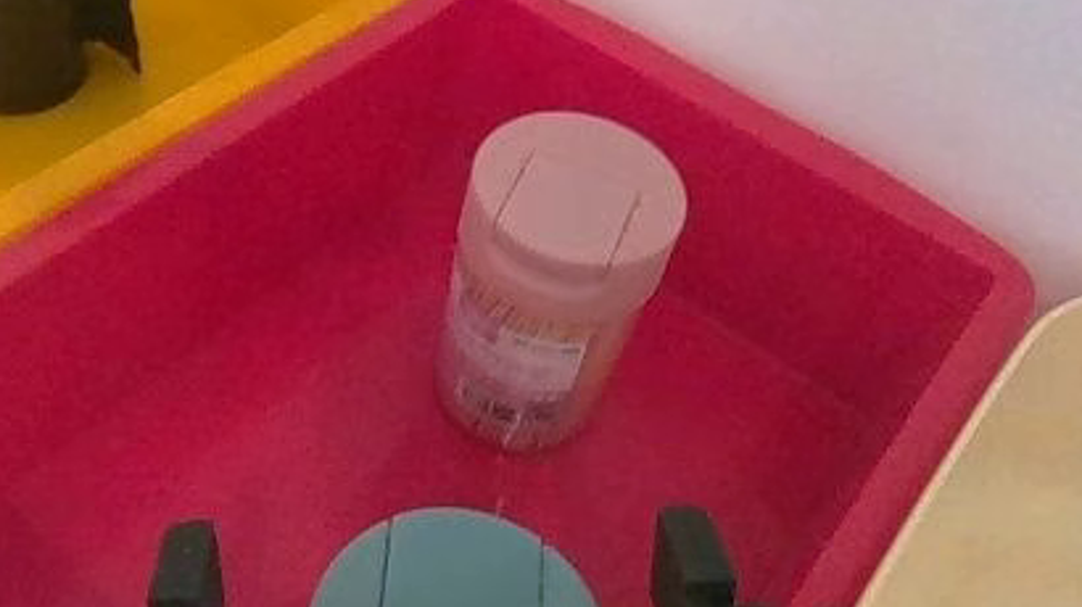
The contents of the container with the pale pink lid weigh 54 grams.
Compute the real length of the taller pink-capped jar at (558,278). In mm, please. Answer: 88 millimeters.
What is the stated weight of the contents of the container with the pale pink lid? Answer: The contents are stated to weigh 54 grams.
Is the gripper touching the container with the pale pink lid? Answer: No, the gripper's dark fingers are clear of that container.
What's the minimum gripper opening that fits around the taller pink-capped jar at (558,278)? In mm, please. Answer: 46 millimeters.
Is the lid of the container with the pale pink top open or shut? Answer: Shut.
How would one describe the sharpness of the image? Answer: Somewhat soft and blurry.
